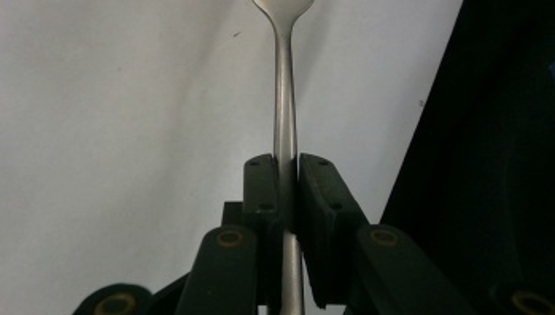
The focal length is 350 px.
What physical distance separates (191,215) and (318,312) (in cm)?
7.6

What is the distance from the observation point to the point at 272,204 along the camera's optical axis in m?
0.073

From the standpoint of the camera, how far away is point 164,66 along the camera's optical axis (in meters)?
0.157

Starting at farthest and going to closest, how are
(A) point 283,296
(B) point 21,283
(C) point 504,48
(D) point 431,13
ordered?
(C) point 504,48, (D) point 431,13, (B) point 21,283, (A) point 283,296

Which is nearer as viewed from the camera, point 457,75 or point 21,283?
point 21,283

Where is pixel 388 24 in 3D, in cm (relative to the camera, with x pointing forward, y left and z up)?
(18.2, -5.7, 6.9)

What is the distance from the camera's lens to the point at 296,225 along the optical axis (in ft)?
0.296

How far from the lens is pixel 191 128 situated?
0.518ft

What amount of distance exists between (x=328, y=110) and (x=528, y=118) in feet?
0.424

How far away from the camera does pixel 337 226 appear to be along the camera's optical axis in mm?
70

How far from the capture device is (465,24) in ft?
0.695

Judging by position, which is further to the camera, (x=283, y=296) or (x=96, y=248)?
(x=96, y=248)

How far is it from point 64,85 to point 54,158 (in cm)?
3.3

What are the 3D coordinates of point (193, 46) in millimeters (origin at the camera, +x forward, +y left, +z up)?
(161, 40, 52)

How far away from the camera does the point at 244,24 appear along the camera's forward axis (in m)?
0.166

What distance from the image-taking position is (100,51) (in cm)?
15.2

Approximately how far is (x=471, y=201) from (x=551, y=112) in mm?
74
